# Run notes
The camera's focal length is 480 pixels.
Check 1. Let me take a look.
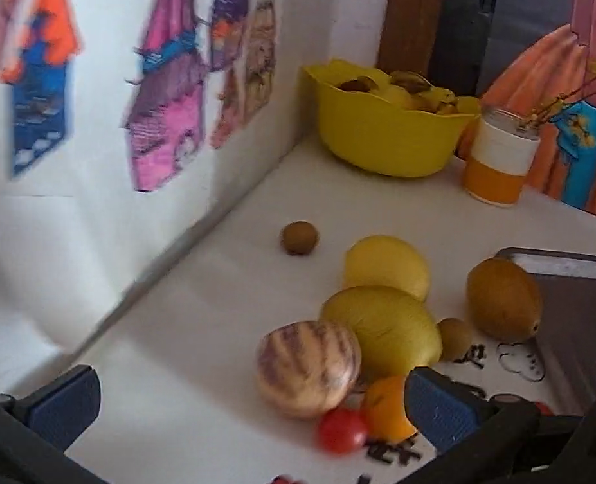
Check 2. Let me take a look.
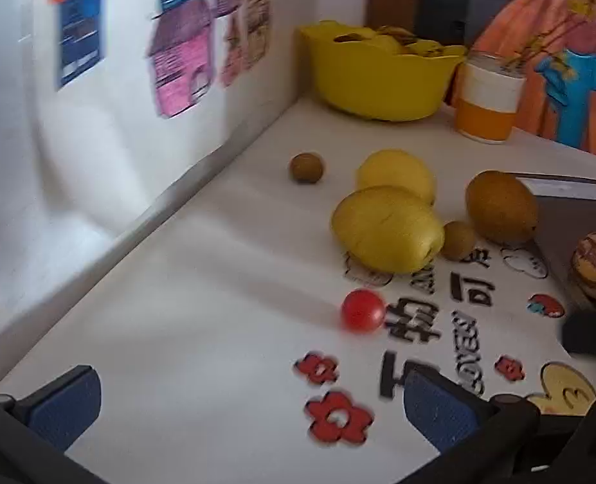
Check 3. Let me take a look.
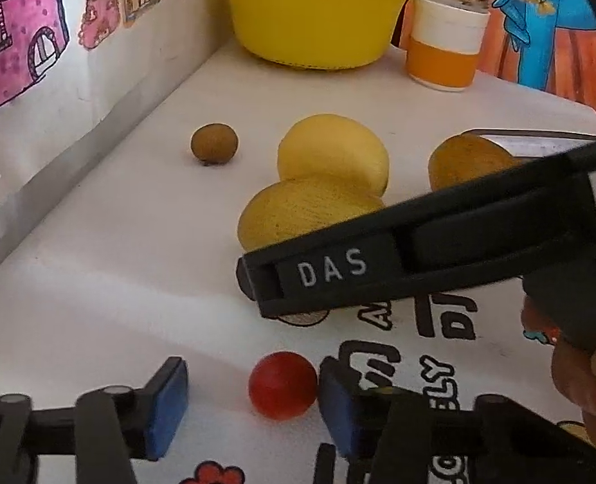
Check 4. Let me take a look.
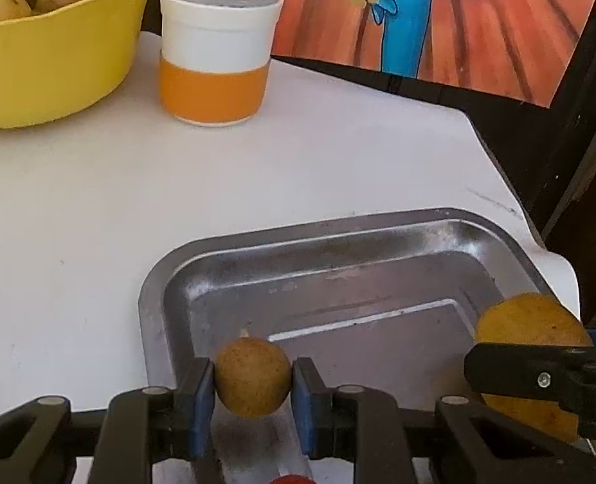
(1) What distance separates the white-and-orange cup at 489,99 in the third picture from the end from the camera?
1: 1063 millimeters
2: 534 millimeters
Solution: 2
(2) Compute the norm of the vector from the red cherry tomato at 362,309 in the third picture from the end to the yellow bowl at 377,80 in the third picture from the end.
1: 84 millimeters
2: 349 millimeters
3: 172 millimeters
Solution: 2
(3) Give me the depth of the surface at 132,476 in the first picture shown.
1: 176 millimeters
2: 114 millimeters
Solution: 1
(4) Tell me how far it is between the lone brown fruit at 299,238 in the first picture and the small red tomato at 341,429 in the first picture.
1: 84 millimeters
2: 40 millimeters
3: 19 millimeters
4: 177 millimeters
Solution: 4
